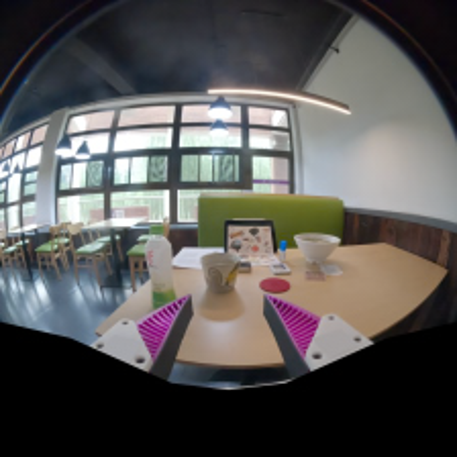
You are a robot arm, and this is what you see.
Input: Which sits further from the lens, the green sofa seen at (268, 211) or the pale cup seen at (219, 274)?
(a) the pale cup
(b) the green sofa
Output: (b)
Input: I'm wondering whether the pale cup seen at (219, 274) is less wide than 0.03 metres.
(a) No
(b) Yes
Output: (a)
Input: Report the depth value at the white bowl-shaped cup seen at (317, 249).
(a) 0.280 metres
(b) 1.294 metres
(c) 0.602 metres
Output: (c)
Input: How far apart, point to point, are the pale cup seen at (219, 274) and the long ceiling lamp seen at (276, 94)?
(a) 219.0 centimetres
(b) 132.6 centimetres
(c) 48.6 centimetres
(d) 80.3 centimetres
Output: (b)
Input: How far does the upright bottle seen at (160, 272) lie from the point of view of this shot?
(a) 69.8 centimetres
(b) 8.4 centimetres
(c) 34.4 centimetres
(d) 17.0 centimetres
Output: (c)
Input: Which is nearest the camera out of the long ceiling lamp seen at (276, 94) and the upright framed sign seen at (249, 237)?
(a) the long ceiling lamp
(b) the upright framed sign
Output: (b)
